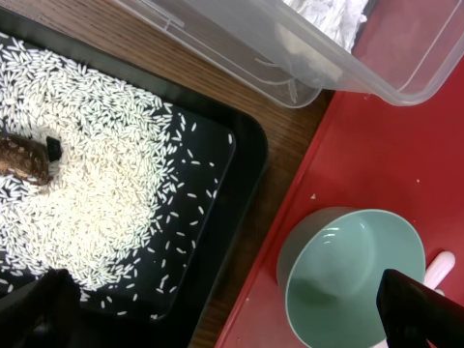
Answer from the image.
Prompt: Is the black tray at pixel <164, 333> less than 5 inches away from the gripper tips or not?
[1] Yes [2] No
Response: 2

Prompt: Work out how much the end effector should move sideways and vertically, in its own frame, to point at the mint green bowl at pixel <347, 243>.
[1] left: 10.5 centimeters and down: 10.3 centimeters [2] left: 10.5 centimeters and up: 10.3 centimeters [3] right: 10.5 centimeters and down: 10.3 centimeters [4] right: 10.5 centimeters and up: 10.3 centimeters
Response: 3

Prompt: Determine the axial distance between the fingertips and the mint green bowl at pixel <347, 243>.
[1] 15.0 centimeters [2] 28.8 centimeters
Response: 1

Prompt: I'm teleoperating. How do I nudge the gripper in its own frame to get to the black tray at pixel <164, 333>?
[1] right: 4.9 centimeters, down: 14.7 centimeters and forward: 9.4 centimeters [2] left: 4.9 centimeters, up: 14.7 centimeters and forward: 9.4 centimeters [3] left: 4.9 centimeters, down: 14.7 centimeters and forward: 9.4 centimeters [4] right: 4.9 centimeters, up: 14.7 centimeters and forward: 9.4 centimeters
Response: 3

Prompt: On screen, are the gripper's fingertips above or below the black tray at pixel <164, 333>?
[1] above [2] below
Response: 1

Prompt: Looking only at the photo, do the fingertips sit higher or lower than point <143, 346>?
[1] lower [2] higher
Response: 2

